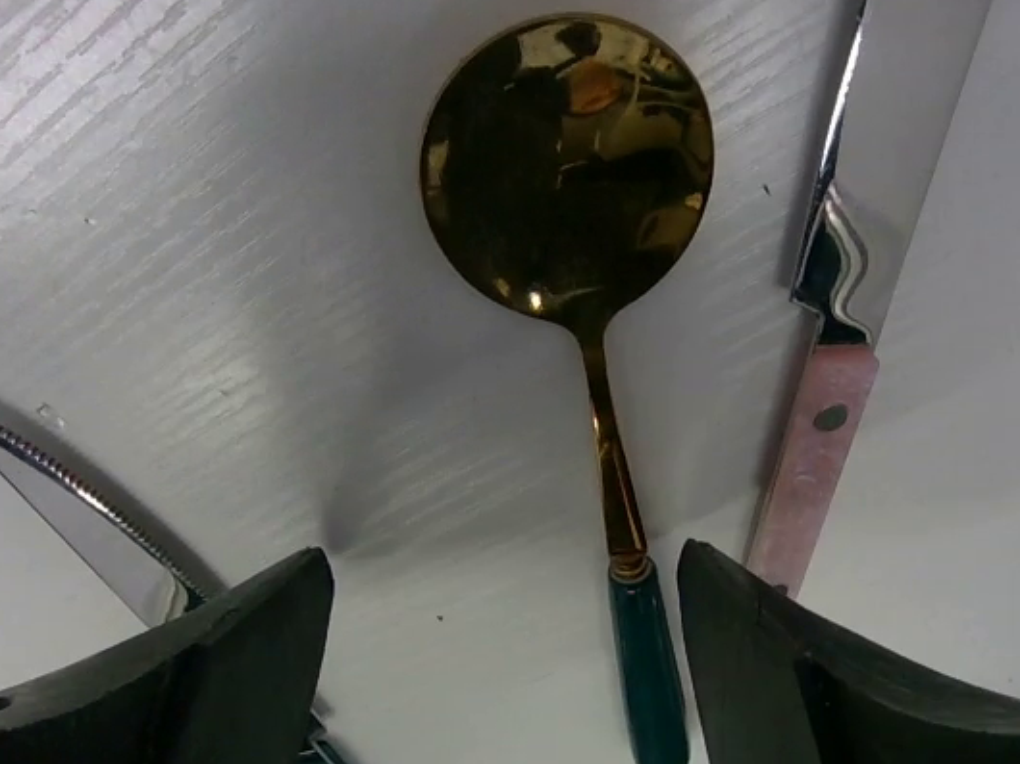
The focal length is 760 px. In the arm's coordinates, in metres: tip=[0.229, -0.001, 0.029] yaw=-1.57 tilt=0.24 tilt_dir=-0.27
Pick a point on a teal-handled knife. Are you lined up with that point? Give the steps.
Teal-handled knife: at (153, 585)
Going straight down, the gripper lands at: (503, 534)
Offset right in the picture ≈ -0.071 m
Offset up in the picture ≈ -0.007 m
Picture right, in the arm's axes = (cos(yaw), sin(yaw)) = (cos(-1.57), sin(-1.57)) = (0.001, -1.000)
Picture up, in the arm's axes = (-sin(yaw), cos(yaw)) = (1.000, 0.001)
Move = offset right × picture right + offset up × picture up = -0.071 × (0.001, -1.000) + (-0.007) × (1.000, 0.001) = (-0.007, 0.071) m
New position = tip + move = (0.229, -0.001) + (-0.007, 0.071) = (0.222, 0.070) m
Distance to move = √((-0.007)² + 0.071²) = 0.071 m
Lined up (within 0.02 m)? 0.071 ≥ 0.02, so no
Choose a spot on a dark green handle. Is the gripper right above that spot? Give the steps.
Dark green handle: at (639, 620)
Going straight down, the gripper lands at: (503, 534)
Offset right in the picture ≈ 0.030 m
Offset up in the picture ≈ -0.024 m
Picture right, in the arm's axes = (cos(yaw), sin(yaw)) = (cos(-1.57), sin(-1.57)) = (0.001, -1.000)
Picture up, in the arm's axes = (-sin(yaw), cos(yaw)) = (1.000, 0.001)
Move = offset right × picture right + offset up × picture up = 0.030 × (0.001, -1.000) + (-0.024) × (1.000, 0.001) = (-0.024, -0.030) m
New position = tip + move = (0.229, -0.001) + (-0.024, -0.030) = (0.205, -0.031) m
Distance to move = √((-0.024)² + (-0.030)²) = 0.038 m
Lined up (within 0.02 m)? 0.038 ≥ 0.02, so no
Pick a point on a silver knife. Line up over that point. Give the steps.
Silver knife: at (915, 41)
Going straight down, the gripper lands at: (503, 534)
Offset right in the picture ≈ 0.059 m
Offset up in the picture ≈ 0.089 m
Picture right, in the arm's axes = (cos(yaw), sin(yaw)) = (cos(-1.57), sin(-1.57)) = (0.001, -1.000)
Picture up, in the arm's axes = (-sin(yaw), cos(yaw)) = (1.000, 0.001)
Move = offset right × picture right + offset up × picture up = 0.059 × (0.001, -1.000) + 0.089 × (1.000, 0.001) = (0.089, -0.059) m
New position = tip + move = (0.229, -0.001) + (0.089, -0.059) = (0.318, -0.060) m
Distance to move = √(0.089² + (-0.059)²) = 0.107 m
Lined up before the move (within 0.02 m)? 0.107 ≥ 0.02, so no
